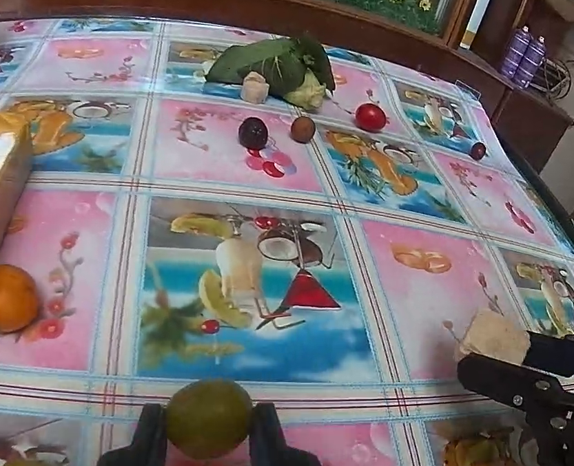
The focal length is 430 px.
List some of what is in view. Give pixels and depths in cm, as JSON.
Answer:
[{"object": "leafy cabbage", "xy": [282, 65], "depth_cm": 40.7}, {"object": "small dark red fruit", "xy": [479, 151], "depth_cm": 48.3}, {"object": "green round fruit", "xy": [210, 419], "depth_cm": 10.5}, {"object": "brown fruit", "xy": [303, 130], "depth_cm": 35.9}, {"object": "beige chunk", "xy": [255, 92], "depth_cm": 40.0}, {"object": "dark plum", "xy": [251, 133], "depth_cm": 32.5}]

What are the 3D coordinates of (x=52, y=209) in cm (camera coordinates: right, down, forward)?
(-14.0, -1.8, 22.9)

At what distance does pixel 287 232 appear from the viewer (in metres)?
0.271

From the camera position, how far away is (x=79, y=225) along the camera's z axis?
226mm

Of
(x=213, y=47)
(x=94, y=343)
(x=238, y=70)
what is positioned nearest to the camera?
(x=94, y=343)

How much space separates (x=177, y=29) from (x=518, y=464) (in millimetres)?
554

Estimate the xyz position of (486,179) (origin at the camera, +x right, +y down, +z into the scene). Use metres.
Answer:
(0.236, -0.069, 0.459)

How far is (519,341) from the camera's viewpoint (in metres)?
0.192

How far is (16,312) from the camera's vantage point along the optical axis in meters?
0.156

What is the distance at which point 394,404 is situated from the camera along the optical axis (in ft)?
0.659

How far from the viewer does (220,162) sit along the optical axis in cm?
31.0

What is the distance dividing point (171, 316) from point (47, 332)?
62 mm

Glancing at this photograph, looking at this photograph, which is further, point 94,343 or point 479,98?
point 479,98

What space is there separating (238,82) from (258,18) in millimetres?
884

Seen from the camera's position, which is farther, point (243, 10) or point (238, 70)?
point (243, 10)

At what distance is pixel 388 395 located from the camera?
20.4 cm

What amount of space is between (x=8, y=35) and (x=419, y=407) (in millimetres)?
590

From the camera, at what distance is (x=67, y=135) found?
29.2 cm
